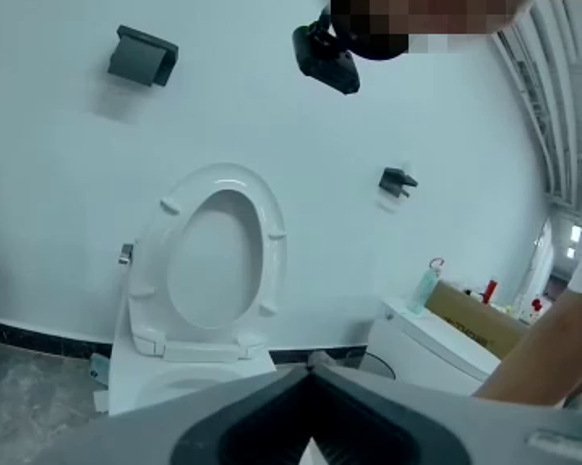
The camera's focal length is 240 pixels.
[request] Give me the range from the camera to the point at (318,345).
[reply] 1229mm
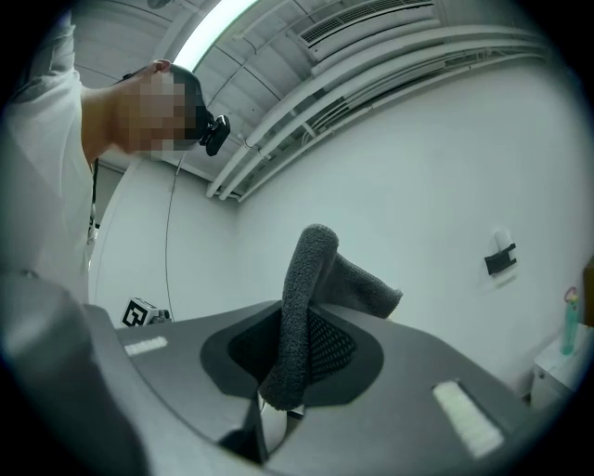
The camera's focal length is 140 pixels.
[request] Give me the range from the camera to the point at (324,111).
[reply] 1055mm
